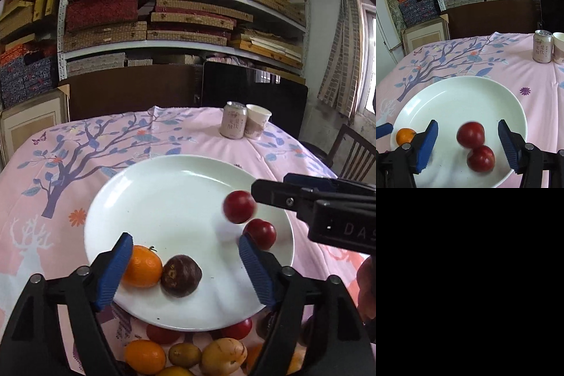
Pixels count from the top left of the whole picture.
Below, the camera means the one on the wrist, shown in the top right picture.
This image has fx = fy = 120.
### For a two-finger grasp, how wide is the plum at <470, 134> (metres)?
Roughly 0.039 m.

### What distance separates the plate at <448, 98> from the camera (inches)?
Its depth is about 11.3 in.

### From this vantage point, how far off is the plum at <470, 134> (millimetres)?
The depth is 157 mm.

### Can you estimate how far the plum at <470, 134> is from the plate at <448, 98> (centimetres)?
approx 14.5 cm

